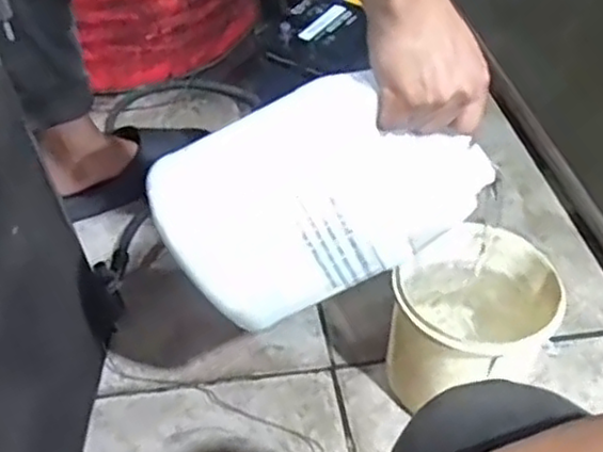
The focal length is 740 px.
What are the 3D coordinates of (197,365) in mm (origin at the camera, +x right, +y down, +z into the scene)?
(-128, 173, 919)

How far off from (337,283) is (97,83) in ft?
2.716

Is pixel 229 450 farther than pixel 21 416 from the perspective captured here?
Yes

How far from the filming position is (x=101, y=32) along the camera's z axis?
124.8 centimetres

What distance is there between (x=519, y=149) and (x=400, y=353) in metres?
0.529

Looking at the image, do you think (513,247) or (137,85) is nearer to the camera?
(513,247)

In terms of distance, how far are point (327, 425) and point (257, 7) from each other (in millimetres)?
941

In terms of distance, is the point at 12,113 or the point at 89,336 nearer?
the point at 12,113

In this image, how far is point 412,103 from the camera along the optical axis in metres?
0.537

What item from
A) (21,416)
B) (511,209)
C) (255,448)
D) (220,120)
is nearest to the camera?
(21,416)

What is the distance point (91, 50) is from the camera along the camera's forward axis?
1264 millimetres

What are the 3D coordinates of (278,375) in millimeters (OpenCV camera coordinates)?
(-29, 186, 918)

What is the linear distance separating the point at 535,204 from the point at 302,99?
67.4cm

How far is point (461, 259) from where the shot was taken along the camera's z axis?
0.872 m

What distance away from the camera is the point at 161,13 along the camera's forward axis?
1256mm

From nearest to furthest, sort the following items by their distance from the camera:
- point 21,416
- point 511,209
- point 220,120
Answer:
point 21,416, point 511,209, point 220,120

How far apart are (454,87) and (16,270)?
423mm

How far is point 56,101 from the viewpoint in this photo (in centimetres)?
94.3

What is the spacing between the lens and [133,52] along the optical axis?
1278 millimetres

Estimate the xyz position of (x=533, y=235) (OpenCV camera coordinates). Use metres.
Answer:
(0.339, 0.013, 1.083)

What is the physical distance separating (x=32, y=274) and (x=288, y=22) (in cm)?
61.4

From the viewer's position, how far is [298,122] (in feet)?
1.892

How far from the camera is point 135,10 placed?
1242 millimetres
